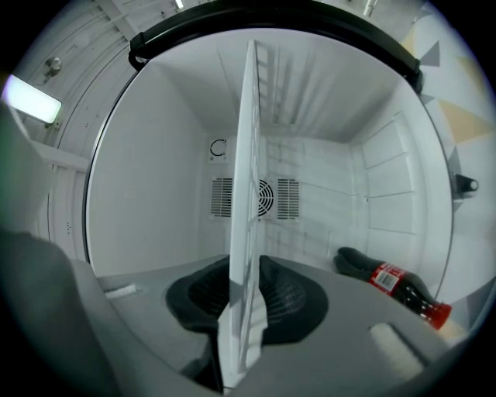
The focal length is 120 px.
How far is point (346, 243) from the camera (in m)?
0.21
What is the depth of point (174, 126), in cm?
16.5
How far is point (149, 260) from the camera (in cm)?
13.5
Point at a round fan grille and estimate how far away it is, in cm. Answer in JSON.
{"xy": [266, 200], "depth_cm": 24.5}
